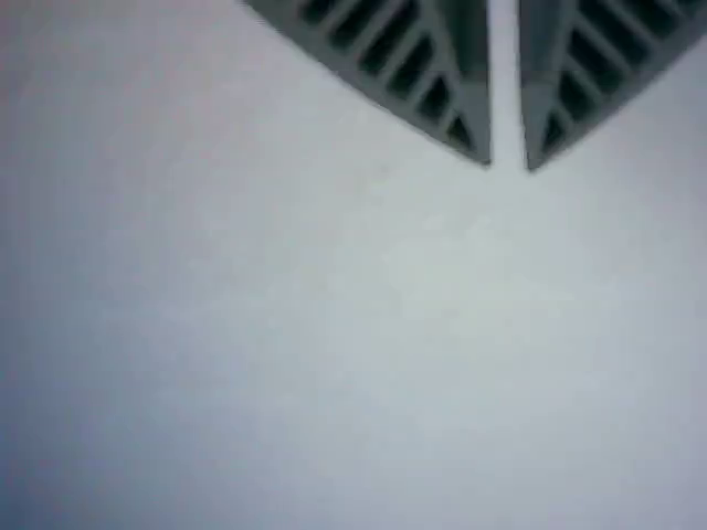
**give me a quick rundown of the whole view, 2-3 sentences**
Two dark grey gripper fingers with slotted ribs come in from the top, right of centre, with a narrow gap between them. The rest of the view is a plain, pale surface with a slight blue-grey tint and darker edges. No separate objects are visible on it.

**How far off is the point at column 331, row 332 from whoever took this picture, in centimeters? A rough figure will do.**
The camera is 20 centimeters from the point at column 331, row 332.

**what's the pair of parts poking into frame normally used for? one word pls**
Gripping

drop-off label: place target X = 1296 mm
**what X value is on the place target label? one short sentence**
The place target X is 1296 mm.

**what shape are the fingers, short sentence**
Each finger is roughly triangular, tapering to a point.

